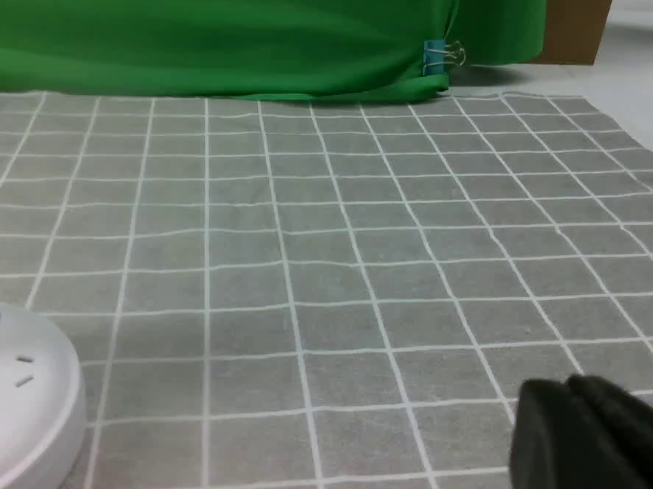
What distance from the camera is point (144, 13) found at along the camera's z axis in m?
0.573

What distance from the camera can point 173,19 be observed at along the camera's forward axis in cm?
57.9

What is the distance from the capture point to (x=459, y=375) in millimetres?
340

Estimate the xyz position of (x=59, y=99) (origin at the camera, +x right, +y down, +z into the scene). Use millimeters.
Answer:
(-230, -125, 572)

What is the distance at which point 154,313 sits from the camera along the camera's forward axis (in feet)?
1.173

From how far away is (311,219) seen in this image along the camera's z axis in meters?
0.451

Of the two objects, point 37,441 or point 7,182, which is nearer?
point 37,441

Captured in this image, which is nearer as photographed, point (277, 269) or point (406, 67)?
point (277, 269)

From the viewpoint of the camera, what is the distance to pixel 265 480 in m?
0.277

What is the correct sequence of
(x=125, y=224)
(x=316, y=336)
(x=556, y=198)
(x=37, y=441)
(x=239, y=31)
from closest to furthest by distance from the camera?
(x=37, y=441) → (x=316, y=336) → (x=125, y=224) → (x=556, y=198) → (x=239, y=31)

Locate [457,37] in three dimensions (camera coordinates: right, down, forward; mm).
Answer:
(129, -204, 665)

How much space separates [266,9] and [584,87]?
1.165 ft

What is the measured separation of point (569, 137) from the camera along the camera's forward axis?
0.605 m

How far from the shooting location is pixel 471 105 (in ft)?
2.119

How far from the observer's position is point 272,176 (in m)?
0.495

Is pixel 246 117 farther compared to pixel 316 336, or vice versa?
pixel 246 117

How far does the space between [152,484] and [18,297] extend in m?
0.148

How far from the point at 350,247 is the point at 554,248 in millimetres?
137

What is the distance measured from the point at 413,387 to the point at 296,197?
0.188 metres

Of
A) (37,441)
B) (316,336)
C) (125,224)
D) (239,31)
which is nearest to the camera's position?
(37,441)

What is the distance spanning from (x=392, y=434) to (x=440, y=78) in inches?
16.37

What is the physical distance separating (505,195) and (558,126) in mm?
159

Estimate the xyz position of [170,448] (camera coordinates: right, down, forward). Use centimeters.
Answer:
(-6.7, 8.8, 28.6)
